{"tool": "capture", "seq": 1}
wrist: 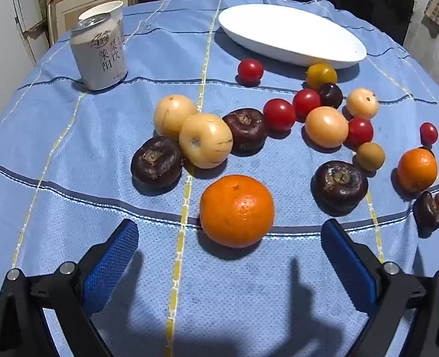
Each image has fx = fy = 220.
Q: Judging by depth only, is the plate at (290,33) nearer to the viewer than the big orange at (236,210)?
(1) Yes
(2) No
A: 2
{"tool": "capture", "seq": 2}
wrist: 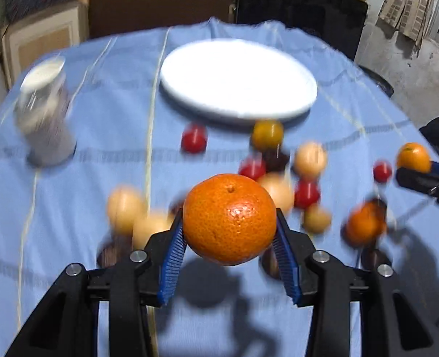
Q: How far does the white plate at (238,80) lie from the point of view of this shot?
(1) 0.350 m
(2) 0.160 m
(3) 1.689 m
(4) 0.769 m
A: 1
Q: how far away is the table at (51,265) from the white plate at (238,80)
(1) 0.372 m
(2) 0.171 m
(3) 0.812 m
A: 1
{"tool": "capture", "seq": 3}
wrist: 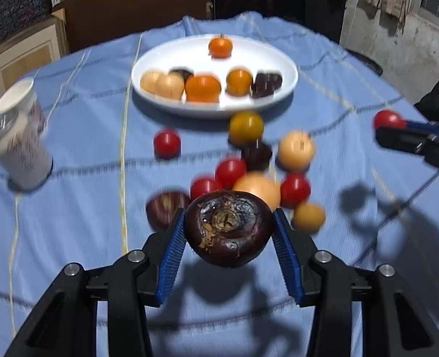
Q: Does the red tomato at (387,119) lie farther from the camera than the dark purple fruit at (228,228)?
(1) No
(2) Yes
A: 2
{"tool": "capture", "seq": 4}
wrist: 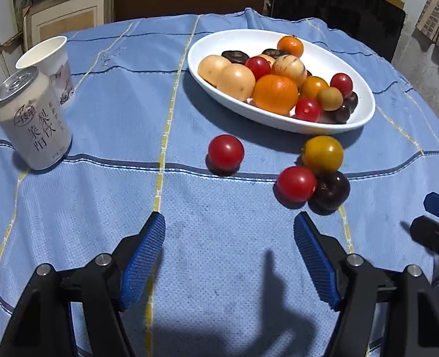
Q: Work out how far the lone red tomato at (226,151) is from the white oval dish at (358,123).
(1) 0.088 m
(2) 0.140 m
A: 2
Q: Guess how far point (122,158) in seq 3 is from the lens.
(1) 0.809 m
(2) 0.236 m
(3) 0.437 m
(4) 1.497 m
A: 2
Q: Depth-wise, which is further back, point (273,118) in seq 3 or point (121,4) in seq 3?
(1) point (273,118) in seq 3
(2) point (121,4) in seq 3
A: 2
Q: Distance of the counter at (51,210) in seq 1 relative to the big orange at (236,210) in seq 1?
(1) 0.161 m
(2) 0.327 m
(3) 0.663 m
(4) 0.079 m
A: 1
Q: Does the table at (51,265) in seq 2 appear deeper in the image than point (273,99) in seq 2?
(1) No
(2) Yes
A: 1
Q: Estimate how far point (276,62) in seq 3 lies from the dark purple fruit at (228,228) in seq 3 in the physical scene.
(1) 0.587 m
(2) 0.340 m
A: 2
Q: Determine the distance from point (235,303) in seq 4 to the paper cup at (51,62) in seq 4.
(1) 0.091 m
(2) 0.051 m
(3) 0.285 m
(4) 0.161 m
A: 3
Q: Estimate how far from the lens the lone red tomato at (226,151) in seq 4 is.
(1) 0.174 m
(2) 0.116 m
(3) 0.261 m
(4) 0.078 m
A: 1
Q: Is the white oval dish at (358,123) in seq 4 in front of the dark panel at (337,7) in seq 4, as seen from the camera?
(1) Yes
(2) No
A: 1
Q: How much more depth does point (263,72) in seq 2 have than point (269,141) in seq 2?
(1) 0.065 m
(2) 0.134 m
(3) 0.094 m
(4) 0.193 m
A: 2
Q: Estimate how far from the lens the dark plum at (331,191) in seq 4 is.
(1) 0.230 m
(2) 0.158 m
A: 2
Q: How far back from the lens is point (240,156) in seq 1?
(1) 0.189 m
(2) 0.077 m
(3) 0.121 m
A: 1
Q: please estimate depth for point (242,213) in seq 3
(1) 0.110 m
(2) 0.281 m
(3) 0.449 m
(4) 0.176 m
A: 1
